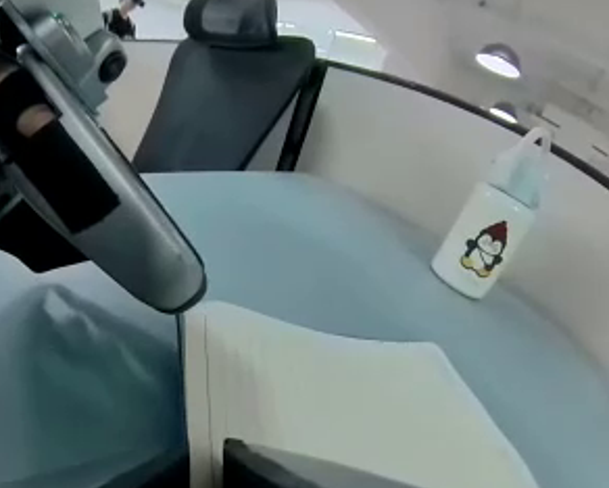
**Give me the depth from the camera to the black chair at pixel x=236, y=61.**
roughly 64.1 cm

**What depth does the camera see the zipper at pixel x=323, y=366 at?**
No zipper in view, so I can't say.

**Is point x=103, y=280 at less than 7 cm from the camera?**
no

